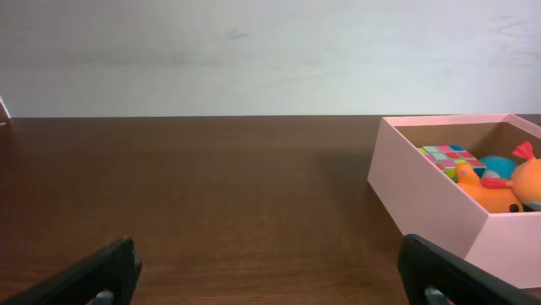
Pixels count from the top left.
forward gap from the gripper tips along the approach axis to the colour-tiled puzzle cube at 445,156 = 256 millimeters.
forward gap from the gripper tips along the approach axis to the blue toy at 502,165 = 233 millimeters.
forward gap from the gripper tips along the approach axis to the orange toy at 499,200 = 165 millimeters.
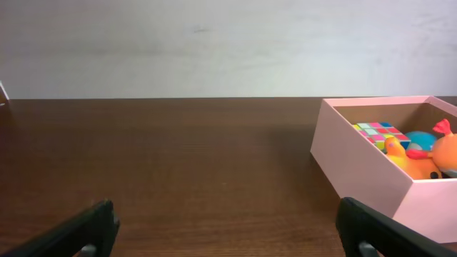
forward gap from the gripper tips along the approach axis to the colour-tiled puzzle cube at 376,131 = 256 millimeters.
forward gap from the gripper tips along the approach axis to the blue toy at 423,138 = 235 millimeters.
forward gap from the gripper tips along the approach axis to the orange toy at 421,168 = 165 millimeters.
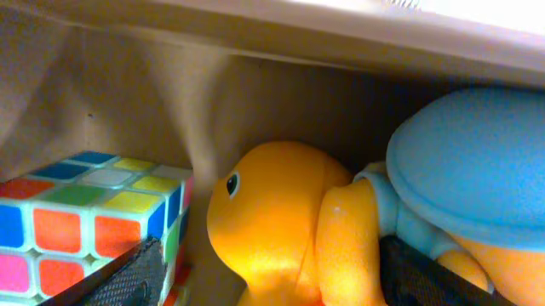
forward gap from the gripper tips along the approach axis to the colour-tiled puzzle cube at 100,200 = 9 millimeters.
